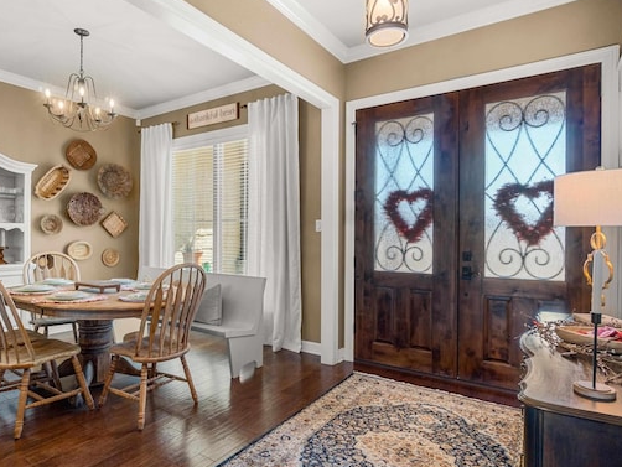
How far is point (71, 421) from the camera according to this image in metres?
2.53

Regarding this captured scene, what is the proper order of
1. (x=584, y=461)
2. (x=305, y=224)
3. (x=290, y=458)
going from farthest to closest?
(x=305, y=224), (x=290, y=458), (x=584, y=461)

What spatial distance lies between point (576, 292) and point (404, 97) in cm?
205

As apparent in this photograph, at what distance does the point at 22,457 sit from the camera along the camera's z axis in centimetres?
212

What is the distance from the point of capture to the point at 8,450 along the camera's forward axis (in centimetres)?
217

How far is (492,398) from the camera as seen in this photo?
3.15 metres

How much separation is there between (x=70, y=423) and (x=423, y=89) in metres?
3.67

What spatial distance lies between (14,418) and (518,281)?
3.68m

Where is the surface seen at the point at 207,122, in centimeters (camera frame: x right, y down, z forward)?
(-131, -140, 499)

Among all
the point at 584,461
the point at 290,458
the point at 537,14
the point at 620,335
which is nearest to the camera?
the point at 584,461

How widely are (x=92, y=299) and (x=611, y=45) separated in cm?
402

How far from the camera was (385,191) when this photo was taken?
3789 mm

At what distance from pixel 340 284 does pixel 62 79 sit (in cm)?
387

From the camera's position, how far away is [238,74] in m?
4.47

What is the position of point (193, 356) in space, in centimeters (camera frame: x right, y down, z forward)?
(-116, 120, 397)

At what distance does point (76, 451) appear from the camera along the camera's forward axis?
2201mm

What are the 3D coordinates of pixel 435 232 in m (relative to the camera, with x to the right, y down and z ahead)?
(1.05, -0.02, 3.56)

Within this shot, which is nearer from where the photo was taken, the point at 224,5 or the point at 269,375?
the point at 224,5

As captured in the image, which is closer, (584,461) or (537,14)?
(584,461)

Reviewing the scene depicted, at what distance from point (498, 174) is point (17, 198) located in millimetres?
4898

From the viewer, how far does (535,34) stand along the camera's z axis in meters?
3.20

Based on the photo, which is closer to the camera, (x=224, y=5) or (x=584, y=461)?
(x=584, y=461)

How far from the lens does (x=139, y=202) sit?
226 inches
